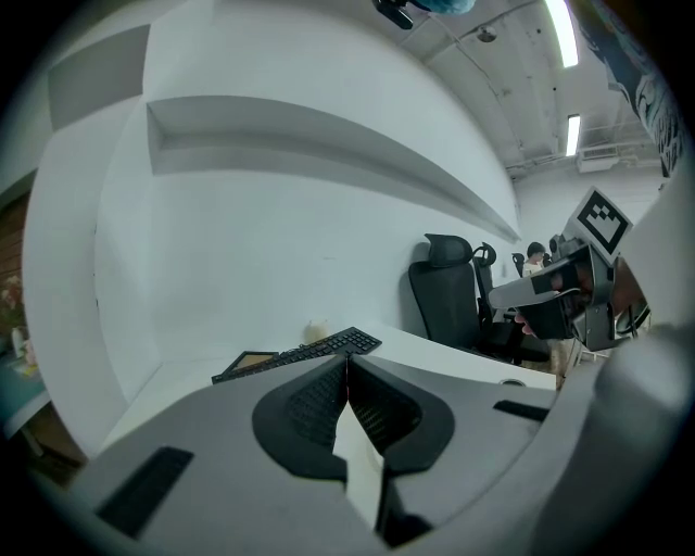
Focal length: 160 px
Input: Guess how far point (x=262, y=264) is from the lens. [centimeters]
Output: 46.4
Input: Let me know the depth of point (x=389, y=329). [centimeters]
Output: 62.4
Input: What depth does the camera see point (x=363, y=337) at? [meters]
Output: 0.512
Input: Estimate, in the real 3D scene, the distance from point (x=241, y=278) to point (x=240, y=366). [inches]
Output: 9.8
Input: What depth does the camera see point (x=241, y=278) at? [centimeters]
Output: 43.5
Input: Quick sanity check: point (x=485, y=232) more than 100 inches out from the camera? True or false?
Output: false
